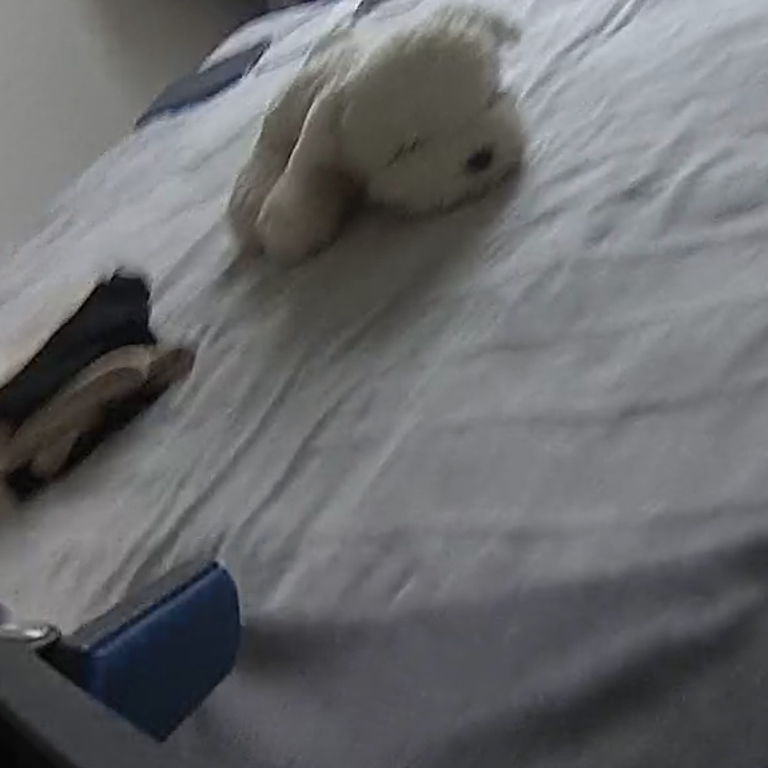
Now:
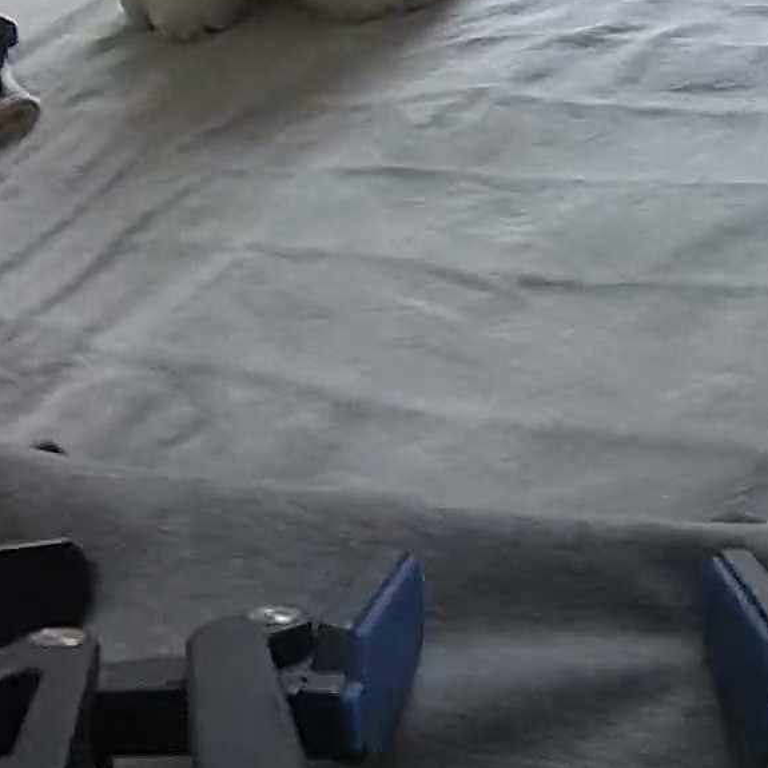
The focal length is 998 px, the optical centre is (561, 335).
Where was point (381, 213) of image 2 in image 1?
[505, 381]
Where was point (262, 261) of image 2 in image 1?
[424, 440]
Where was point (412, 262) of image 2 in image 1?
[538, 416]
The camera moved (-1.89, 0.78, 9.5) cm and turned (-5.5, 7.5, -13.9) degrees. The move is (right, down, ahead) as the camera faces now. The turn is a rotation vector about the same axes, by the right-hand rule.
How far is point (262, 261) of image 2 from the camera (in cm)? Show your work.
In image 1: (424, 440)
Lens distortion: too large to triangulate
Estimated depth ≈ 32.9 cm
